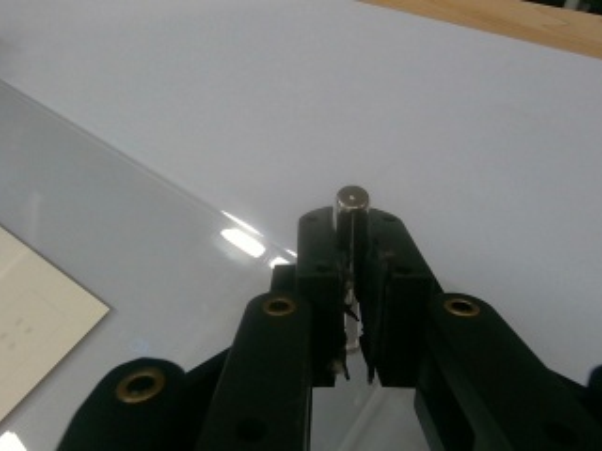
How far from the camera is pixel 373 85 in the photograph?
210mm

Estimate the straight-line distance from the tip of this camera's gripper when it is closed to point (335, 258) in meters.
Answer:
0.028

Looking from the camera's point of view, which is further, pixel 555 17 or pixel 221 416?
pixel 555 17

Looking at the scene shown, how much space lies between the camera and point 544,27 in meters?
0.263

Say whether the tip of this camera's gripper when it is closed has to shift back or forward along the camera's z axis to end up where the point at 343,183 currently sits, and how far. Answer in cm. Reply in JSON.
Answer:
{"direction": "forward", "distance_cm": 5.9}

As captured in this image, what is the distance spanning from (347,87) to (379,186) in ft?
0.234

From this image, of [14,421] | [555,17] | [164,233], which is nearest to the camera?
[14,421]

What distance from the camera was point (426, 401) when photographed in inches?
3.01

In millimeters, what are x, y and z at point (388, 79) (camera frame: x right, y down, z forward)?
(46, -76, 211)

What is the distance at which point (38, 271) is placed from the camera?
0.160 m

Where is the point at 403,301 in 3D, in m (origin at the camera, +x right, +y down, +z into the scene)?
(0.019, 0.014, 0.077)

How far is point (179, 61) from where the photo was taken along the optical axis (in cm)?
24.5

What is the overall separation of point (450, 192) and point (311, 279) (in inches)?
4.10

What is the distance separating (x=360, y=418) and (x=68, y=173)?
0.169m

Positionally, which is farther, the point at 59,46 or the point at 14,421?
the point at 59,46

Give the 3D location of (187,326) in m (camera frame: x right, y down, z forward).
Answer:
(-0.039, 0.034, 0.140)

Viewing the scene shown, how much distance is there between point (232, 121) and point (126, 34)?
0.132m

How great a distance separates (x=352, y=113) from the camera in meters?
0.198

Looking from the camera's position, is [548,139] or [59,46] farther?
[59,46]

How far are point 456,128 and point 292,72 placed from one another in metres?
0.095

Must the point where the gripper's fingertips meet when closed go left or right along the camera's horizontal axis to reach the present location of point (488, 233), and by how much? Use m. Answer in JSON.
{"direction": "right", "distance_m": 0.058}

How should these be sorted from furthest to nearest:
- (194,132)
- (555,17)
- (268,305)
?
(555,17)
(194,132)
(268,305)

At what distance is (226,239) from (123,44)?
7.34 inches

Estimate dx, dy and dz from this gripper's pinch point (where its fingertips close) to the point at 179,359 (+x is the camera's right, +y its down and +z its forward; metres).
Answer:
(-0.049, 0.035, 0.019)

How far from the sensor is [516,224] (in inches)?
5.90

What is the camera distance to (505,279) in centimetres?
13.7

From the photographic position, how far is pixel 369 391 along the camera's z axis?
0.107m
